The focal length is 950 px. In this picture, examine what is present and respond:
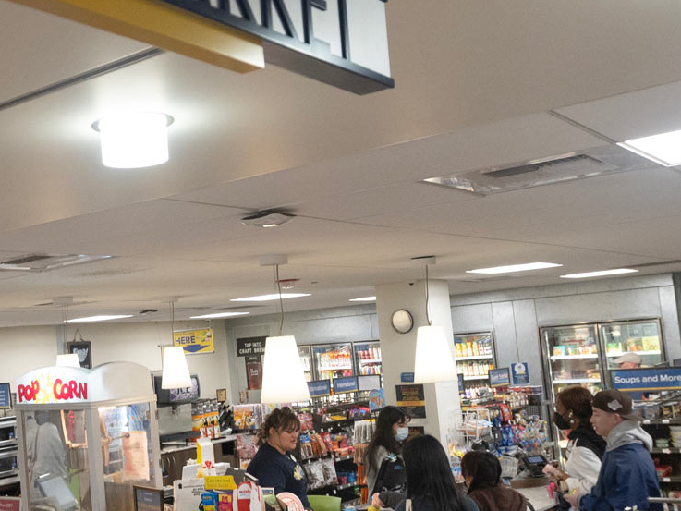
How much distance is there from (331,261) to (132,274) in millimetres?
1457

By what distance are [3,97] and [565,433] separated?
6.53m

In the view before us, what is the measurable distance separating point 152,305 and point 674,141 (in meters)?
7.89

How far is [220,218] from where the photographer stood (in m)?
4.49

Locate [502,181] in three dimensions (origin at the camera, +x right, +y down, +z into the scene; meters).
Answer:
(0.64, -0.30, 4.20)

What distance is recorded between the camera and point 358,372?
16.3 metres

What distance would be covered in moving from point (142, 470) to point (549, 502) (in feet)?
9.12

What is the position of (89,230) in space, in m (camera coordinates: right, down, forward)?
(-1.20, -0.12, 4.41)

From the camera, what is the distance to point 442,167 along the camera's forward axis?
376 centimetres

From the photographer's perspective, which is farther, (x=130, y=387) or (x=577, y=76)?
(x=130, y=387)

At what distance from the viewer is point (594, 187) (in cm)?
459

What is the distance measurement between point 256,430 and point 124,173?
8.41 metres

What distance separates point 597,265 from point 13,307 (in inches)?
223

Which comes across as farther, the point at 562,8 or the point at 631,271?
the point at 631,271

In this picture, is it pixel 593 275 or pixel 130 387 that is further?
pixel 593 275

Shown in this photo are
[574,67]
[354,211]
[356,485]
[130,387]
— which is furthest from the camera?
[356,485]

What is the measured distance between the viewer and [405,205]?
4.68 metres

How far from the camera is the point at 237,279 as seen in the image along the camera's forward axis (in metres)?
8.08

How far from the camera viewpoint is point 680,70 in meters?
2.46

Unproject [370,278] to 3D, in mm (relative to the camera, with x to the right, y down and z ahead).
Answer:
(234, 215, 9042)

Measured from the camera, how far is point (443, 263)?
812cm

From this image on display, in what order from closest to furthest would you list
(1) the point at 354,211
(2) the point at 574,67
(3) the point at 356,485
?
(2) the point at 574,67, (1) the point at 354,211, (3) the point at 356,485

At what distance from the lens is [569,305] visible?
1330 centimetres
